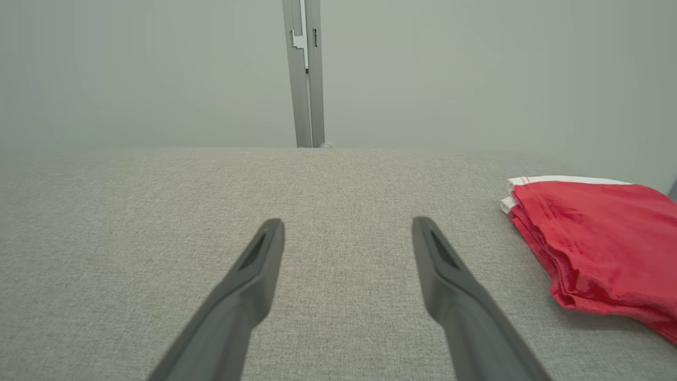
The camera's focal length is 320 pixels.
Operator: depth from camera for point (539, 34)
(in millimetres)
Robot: 680 millimetres from the camera.
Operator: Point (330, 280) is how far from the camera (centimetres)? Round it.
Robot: 25 centimetres or so.
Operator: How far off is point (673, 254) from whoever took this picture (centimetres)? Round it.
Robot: Somewhere near 23 centimetres.
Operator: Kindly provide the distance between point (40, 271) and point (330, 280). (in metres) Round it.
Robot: ~0.24 metres
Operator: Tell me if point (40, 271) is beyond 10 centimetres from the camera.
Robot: yes
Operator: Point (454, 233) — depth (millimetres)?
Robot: 296 millimetres from the camera.
